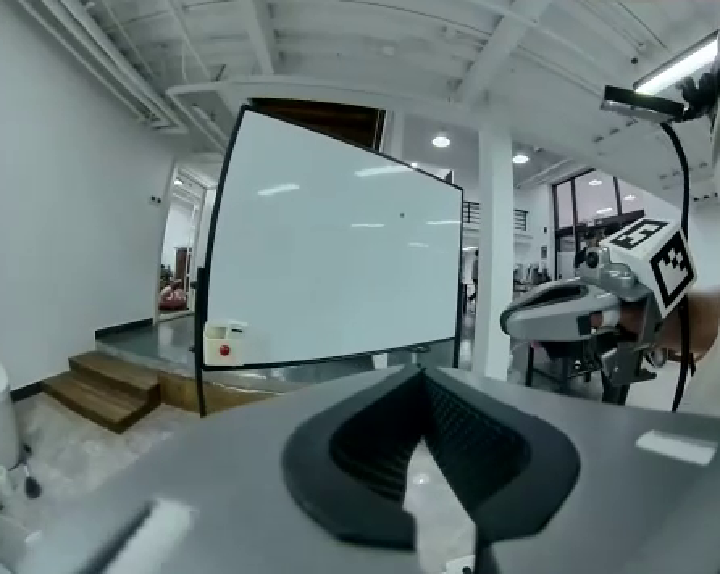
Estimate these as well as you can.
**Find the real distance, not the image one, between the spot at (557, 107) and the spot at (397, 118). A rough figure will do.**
1.7m

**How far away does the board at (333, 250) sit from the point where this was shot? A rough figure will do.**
0.9m

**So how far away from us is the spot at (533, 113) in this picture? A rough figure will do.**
1.7m

